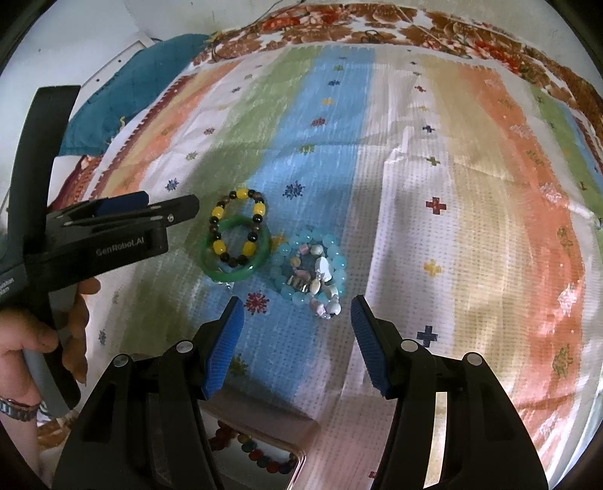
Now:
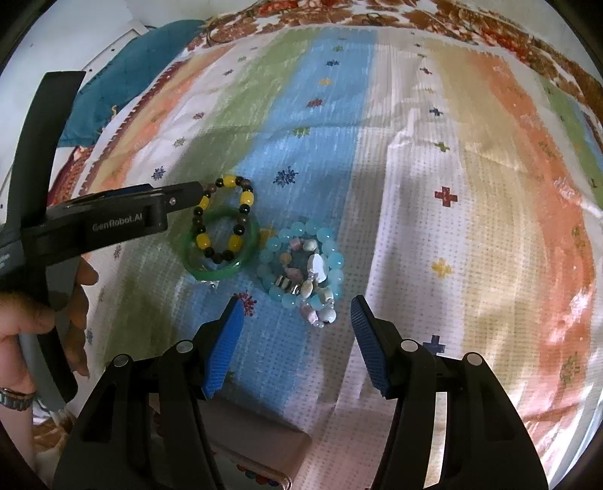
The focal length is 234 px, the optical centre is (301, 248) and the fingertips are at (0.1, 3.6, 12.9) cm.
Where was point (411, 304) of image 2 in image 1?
[406, 299]
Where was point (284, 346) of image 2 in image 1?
[294, 339]
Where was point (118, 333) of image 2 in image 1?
[133, 331]
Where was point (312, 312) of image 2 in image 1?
[320, 306]
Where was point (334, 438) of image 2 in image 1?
[341, 424]
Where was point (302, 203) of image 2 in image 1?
[309, 213]
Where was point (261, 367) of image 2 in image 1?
[273, 359]
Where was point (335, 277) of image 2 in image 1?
[339, 277]
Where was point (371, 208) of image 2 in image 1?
[370, 217]
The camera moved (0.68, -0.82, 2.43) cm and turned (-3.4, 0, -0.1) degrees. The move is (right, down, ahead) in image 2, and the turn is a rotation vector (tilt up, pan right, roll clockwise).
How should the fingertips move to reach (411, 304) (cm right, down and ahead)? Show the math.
Match in image 1: (406, 299)
Lens distortion: noticeable, but triangulation still works here
With the camera's turn undone = (406, 299) rotated by (3.4, 0, 0.1) degrees = (405, 285)
Disparity in y = 285 - 304 = -19 px
Pixels from centre = 285 - 248 = 37 px
Depth = (focal length * move down - pixels from centre * move ahead) / disparity = (234 * (-0.82) - 37 * 2.43) / (-19) = (-191.88 - 89.91) / (-19) = -281.79 / (-19) = 14.8 cm
Right of the camera: about 7.8 cm
Down from the camera: about 3.9 cm
From the fingertips = (right, down, depth) - fingertips = (7.8, 3.9, 14.8) - (0.1, 3.6, 12.9) = (7.7, 0.3, 1.9) cm
Would closing now pinch that exact spot? no
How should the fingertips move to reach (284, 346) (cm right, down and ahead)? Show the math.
Match in image 1: (294, 339)
Lens distortion: small
With the camera's turn undone = (294, 339) rotated by (3.4, 0, 0.1) degrees = (294, 323)
Disparity in y = 323 - 346 = -23 px
Pixels from centre = 323 - 248 = 75 px
Depth = (focal length * move down - pixels from centre * move ahead) / disparity = (234 * (-0.82) - 75 * 2.43) / (-23) = (-191.88 - 182.25) / (-23) = -374.13 / (-23) = 16.3 cm
Right of the camera: about -1.2 cm
Down from the camera: about 7.3 cm
From the fingertips = (right, down, depth) - fingertips = (-1.2, 7.3, 16.3) - (0.1, 3.6, 12.9) = (-1.3, 3.7, 3.4) cm
Would closing now pinch that exact spot? no
